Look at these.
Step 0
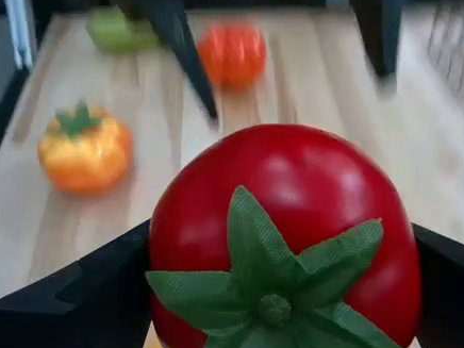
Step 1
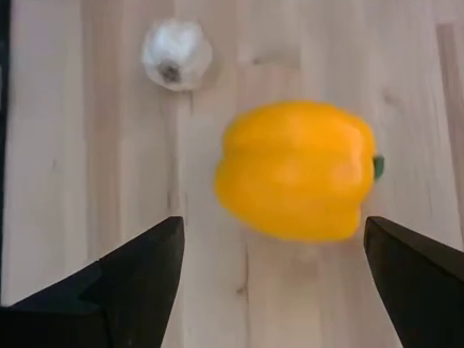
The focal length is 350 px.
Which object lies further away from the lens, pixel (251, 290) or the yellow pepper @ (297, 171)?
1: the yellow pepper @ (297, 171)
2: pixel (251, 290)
2
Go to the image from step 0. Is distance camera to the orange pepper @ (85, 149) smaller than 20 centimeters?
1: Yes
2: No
2
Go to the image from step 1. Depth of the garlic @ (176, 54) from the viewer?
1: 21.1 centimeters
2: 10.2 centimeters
1
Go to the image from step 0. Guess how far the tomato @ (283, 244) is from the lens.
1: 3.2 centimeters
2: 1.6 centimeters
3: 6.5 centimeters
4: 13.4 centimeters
3
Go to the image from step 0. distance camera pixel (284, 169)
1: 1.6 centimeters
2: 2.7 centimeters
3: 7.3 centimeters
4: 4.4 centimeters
3
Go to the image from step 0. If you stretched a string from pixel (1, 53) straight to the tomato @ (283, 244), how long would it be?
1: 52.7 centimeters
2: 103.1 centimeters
1
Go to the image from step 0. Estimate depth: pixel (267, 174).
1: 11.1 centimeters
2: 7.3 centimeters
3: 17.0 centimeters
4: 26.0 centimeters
2
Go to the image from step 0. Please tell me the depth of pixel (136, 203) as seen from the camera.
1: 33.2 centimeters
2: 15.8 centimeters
1
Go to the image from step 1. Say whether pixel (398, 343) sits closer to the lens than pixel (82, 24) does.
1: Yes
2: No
1
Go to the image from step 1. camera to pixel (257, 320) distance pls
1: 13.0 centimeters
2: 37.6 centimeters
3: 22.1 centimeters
3
